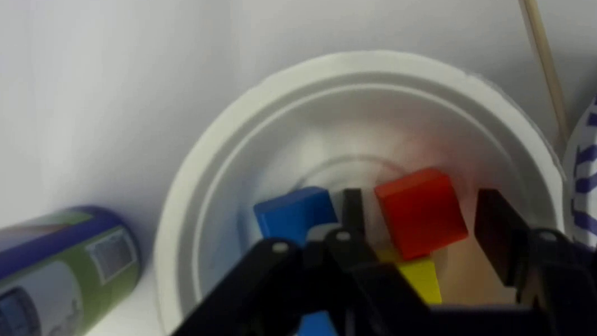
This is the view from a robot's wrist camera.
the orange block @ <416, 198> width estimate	3.3 centimetres
